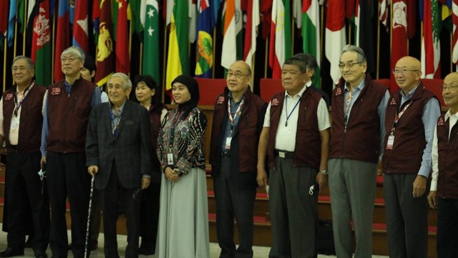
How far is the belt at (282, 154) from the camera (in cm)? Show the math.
Endpoints: (273, 153), (294, 155)
True size ≈ 15.2 cm
Apparent size = √((294 − 273)² + (155 − 153)²) = 21 px
Focal length ≈ 710 px
Distance from the camera = focal length × true size ÷ apparent size = 710 × 15.2 ÷ 21 = 513.9 cm
